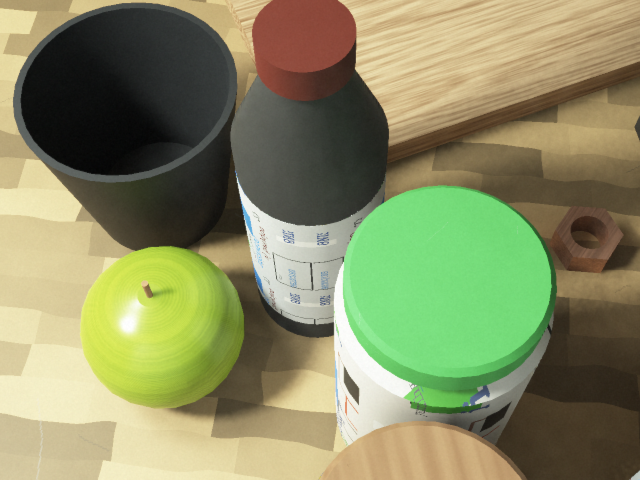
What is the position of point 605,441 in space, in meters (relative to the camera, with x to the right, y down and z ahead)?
(0.116, 0.082, 0.371)

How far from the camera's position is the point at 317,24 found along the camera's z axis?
0.862 feet

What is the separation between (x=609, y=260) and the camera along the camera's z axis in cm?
41.0

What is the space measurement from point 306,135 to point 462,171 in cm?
17.1

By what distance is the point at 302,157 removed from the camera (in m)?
0.283

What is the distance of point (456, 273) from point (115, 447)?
181 millimetres

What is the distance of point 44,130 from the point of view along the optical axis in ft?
1.228

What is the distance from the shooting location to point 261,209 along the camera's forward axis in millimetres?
310

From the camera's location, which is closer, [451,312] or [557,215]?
[451,312]

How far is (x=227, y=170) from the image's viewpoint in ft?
1.296

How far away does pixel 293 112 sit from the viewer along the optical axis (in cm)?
27.3

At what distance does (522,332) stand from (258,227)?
109mm

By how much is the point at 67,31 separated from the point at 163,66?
4.5cm

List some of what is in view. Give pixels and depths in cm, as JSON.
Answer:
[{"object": "bottle", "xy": [306, 158], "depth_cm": 28.3}, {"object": "jar", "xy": [440, 313], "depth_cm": 25.9}]

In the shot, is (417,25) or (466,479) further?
(417,25)

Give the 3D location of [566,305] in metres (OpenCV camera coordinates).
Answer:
(0.108, 0.029, 0.400)

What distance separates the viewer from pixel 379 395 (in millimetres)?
278

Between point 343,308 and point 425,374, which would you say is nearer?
point 425,374
